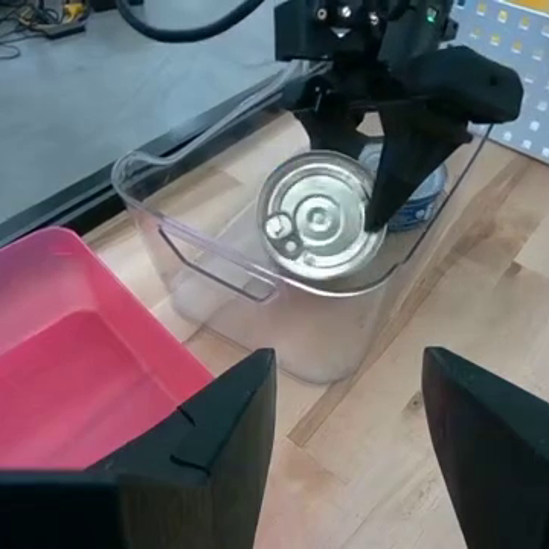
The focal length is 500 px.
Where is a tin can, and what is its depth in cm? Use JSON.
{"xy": [314, 195], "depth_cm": 32.5}
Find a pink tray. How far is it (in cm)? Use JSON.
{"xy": [14, 368], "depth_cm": 30.8}
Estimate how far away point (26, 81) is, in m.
2.19
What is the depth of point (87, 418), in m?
0.29
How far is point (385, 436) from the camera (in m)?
0.29
